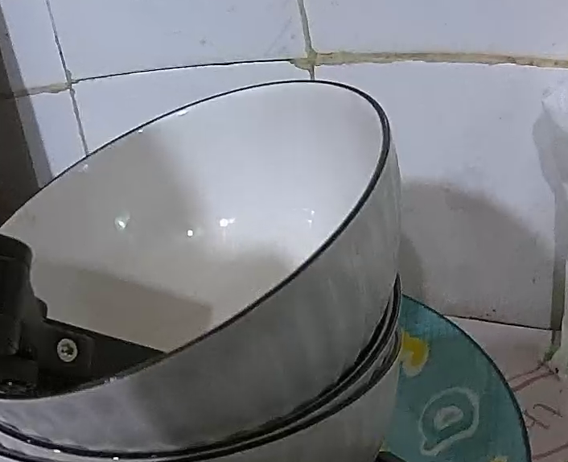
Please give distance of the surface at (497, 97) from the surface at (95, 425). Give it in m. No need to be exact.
Estimated: 0.24 m.
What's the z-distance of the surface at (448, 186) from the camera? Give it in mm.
That's 287 mm.
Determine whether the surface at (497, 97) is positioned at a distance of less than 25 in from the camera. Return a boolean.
true
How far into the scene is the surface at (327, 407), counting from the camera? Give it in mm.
Maybe 90 mm.
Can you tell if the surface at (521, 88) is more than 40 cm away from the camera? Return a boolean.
false
